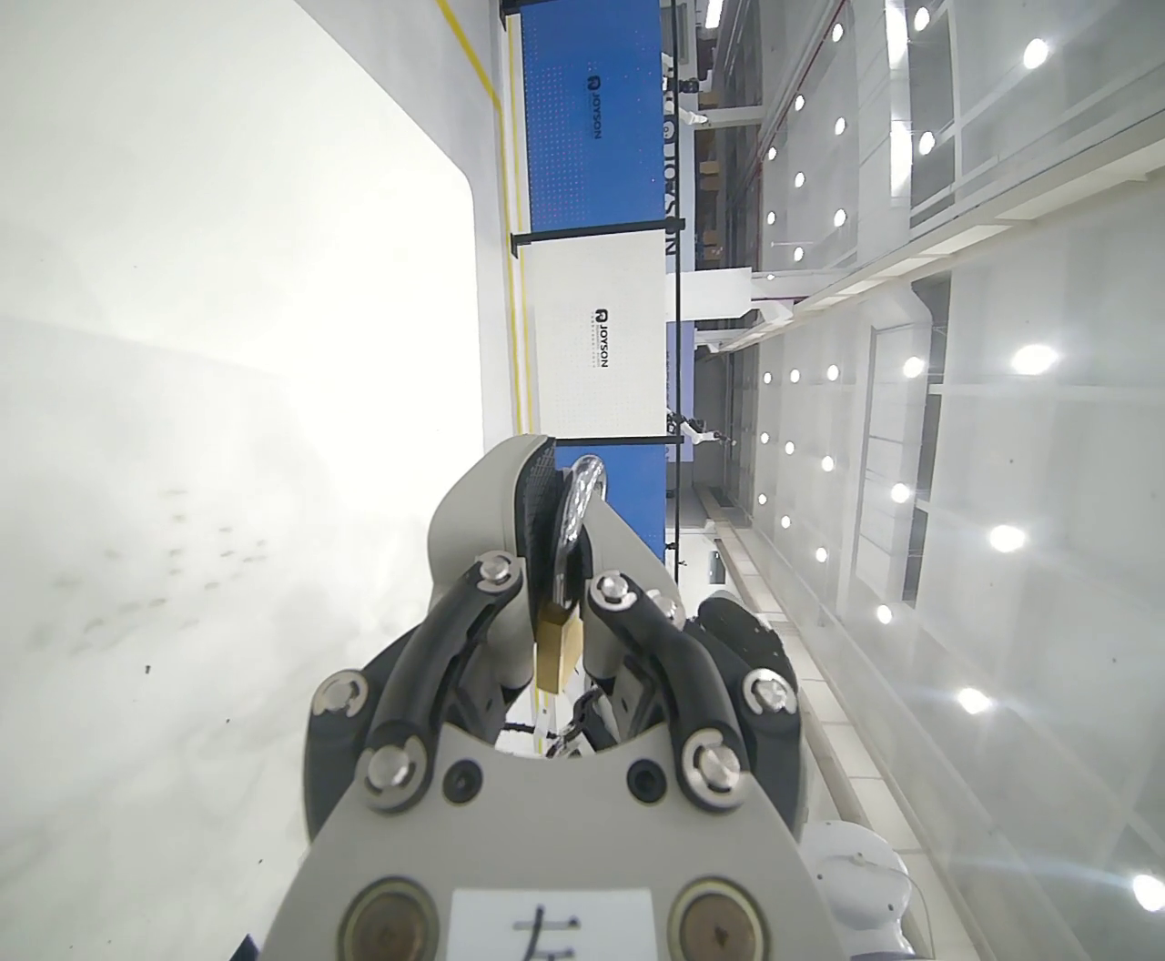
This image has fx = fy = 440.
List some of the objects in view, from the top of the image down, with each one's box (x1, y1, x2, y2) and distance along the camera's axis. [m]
- ceiling light: [1011, 344, 1059, 376]; 4.784 m
- ceiling light: [988, 525, 1027, 553]; 5.260 m
- ceiling light: [957, 687, 992, 715]; 5.506 m

